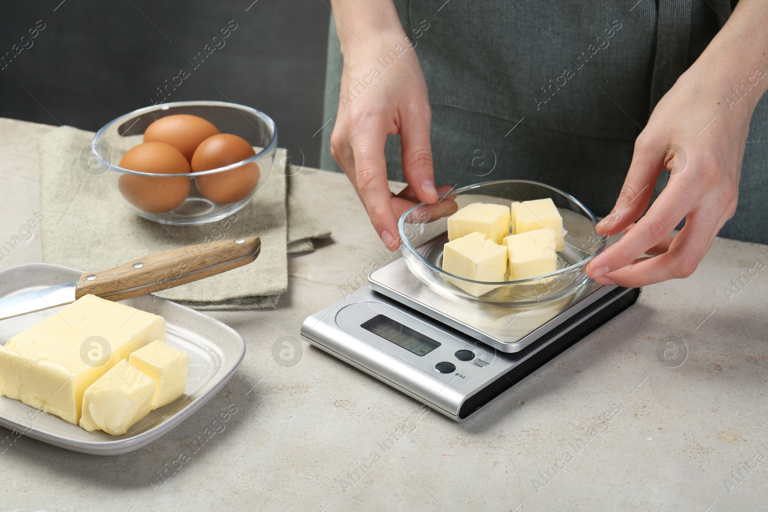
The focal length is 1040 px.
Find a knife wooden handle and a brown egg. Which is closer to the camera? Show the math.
Knife wooden handle: pixel (168, 268), depth ≈ 64.0 cm
Brown egg: pixel (180, 132), depth ≈ 78.2 cm
Comparison: 64.0 < 78.2
Closer: knife wooden handle
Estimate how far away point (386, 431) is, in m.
0.59
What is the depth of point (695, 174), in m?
0.60
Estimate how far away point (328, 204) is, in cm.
81.3
